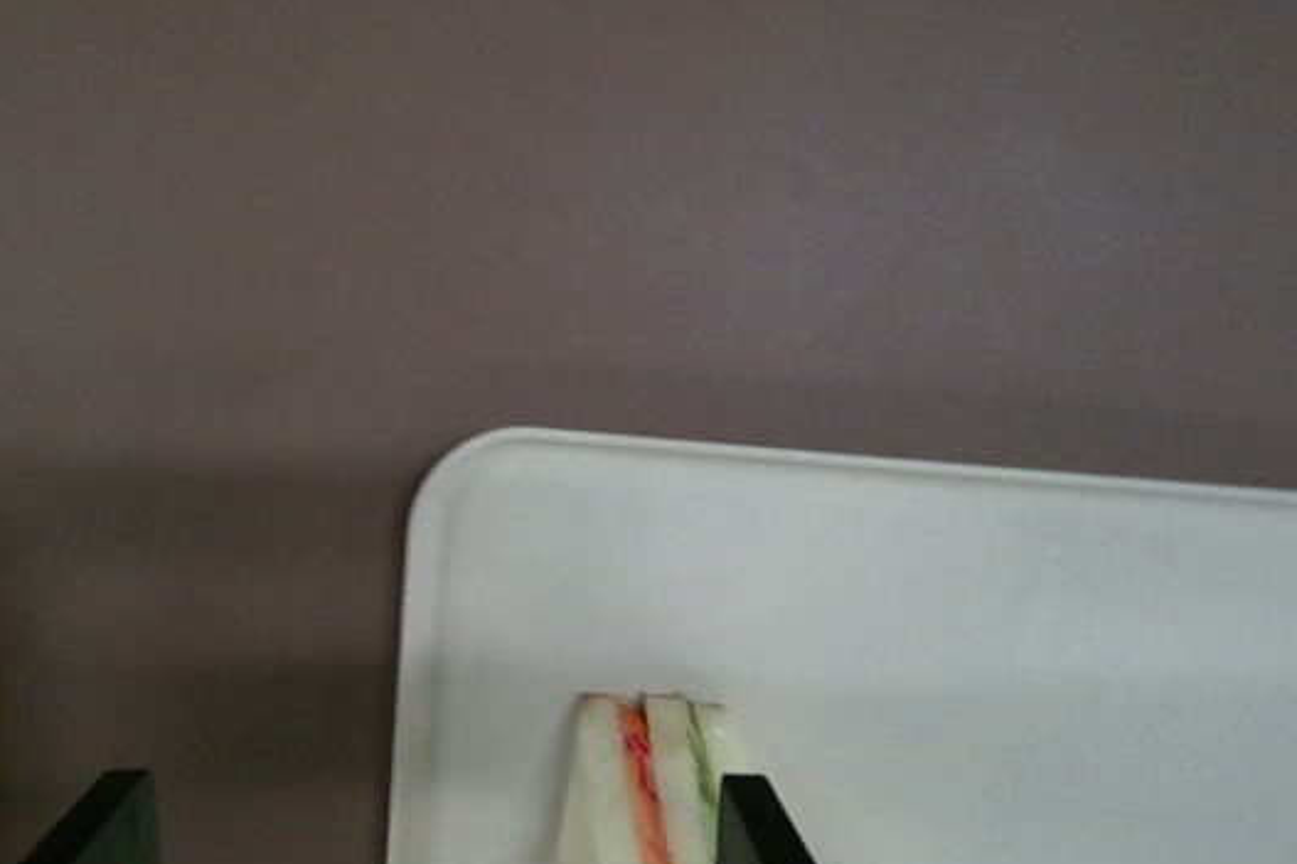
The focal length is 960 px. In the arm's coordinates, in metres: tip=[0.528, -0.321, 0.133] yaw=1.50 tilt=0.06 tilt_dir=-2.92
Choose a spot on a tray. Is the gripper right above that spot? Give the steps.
Tray: at (1010, 688)
Going straight down, the gripper lands at: (482, 604)
Error right in the picture ~ 0.164 m
Error up in the picture ~ -0.029 m
Picture right, in the arm's axes = (cos(yaw), sin(yaw)) = (cos(1.50), sin(1.50)) = (0.071, 0.997)
Picture up, in the arm's axes = (-sin(yaw), cos(yaw)) = (-0.997, 0.071)
Move = error right * picture right + error up * picture up = 0.164 * (0.071, 0.997) + (-0.029) * (-0.997, 0.071) = (0.041, 0.161) m
Goal = tip + move = (0.528, -0.321) + (0.041, 0.161) = (0.569, -0.160) m
Distance to move = sqrt(0.041**2 + 0.161**2) = 0.166 m
Lined up (within 0.02 m)? 0.166 >= 0.02, so no
